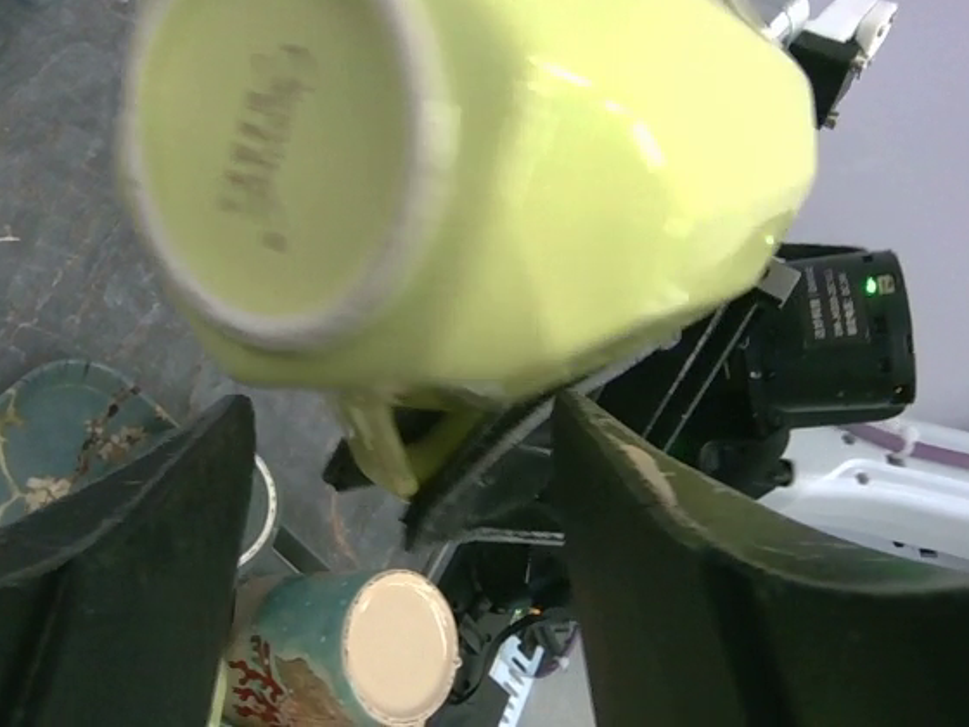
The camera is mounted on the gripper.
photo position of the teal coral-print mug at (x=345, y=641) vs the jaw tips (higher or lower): lower
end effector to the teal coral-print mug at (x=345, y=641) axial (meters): 0.026
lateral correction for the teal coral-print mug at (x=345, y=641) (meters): left 0.029
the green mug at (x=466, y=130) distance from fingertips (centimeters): 8.1
